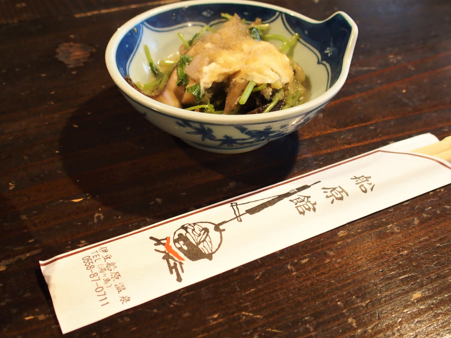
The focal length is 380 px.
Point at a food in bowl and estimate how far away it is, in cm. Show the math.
Pixel: (228, 71)
Endpoints: (127, 77), (301, 67)
Apparent span = √((301 - 127)² + (77 - 67)²) = 174 px
Physical span ≈ 8.3 cm
Depth = focal length × physical span / apparent span = 380 × 8.3 / 174 = 18.1 cm
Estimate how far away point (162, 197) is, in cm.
17.8
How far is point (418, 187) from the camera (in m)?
0.176
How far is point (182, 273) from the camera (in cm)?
14.8
